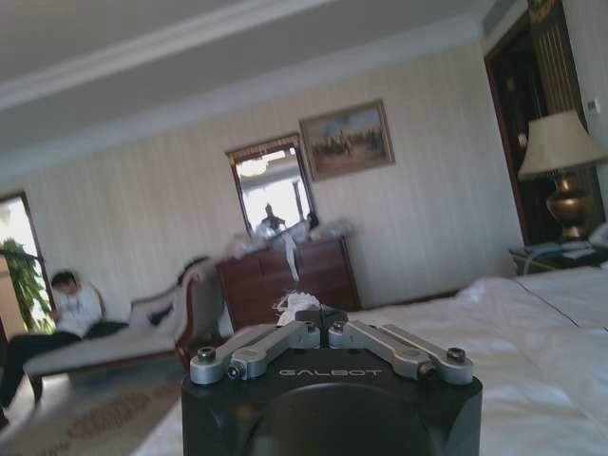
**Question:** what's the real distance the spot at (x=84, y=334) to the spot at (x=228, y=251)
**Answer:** Around 1.81m.

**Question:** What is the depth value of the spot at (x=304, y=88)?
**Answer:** The spot at (x=304, y=88) sits about 3.60m away.

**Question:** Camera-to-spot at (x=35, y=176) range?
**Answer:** I'd say 4.07m.

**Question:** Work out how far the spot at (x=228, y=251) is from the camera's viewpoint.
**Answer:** The camera is 3.42m from the spot at (x=228, y=251).

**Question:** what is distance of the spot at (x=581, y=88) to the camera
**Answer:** It's about 2.16m away.

